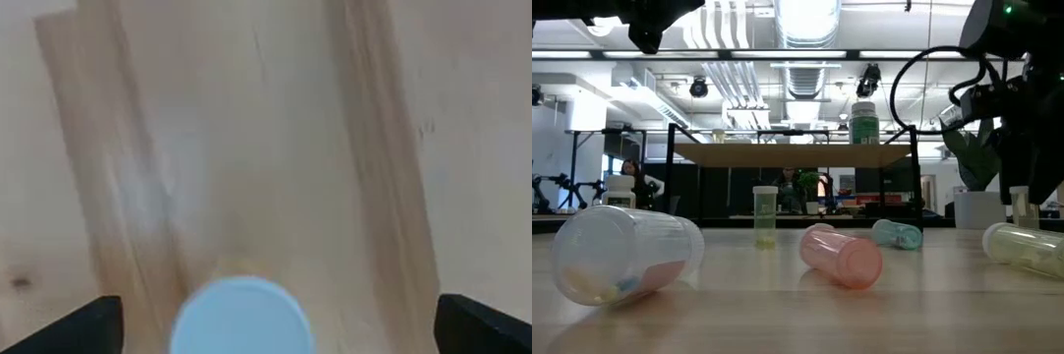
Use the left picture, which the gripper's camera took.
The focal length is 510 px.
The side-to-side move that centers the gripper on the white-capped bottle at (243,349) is 0.011 meters to the left.
